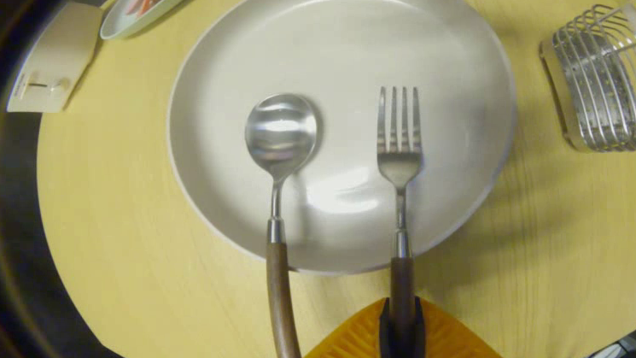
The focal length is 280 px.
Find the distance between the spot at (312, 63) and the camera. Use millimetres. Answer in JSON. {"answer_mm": 163}
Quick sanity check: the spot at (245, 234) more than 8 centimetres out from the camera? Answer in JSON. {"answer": true}
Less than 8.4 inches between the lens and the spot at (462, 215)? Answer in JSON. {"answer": true}
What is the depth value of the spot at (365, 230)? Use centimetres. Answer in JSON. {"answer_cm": 15.0}
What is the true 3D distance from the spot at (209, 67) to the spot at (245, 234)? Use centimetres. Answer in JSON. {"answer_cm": 12.7}
